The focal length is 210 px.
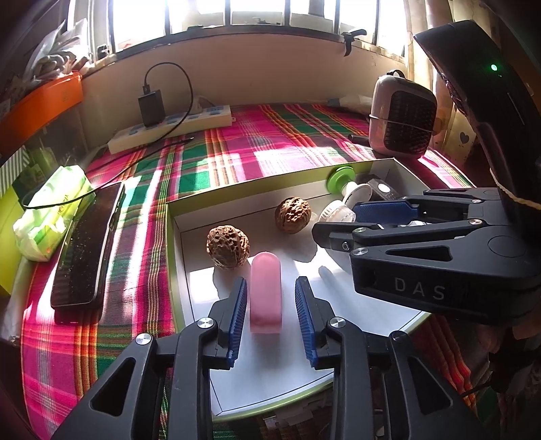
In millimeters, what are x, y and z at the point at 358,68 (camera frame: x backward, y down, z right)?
(-414, -453, 248)

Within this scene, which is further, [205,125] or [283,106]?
[283,106]

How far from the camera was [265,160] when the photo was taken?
0.820 feet

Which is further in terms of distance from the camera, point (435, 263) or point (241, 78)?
point (241, 78)

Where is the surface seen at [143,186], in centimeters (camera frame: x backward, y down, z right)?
(-22.1, -5.4, -15.8)

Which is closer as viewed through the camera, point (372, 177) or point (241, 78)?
point (372, 177)

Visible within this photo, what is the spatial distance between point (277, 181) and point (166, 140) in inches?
10.52

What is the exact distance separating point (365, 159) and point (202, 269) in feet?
0.855

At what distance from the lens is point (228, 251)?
0.425 feet

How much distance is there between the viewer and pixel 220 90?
401 mm

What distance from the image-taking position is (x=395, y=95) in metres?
0.205

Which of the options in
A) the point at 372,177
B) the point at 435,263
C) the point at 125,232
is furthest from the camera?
the point at 372,177

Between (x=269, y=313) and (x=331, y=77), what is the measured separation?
0.578 metres

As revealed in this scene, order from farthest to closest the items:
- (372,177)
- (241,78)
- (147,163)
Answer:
(241,78) → (147,163) → (372,177)

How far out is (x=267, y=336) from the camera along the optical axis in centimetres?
11.6

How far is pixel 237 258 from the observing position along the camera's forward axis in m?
0.133

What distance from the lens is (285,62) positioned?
0.384m

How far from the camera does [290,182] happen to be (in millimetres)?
175

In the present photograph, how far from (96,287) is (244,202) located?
146 millimetres

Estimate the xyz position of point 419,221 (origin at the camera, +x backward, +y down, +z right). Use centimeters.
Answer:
(-12.5, -0.6, 11.0)

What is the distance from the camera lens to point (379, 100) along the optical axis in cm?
22.4

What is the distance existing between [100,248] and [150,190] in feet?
0.316

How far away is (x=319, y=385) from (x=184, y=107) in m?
0.537
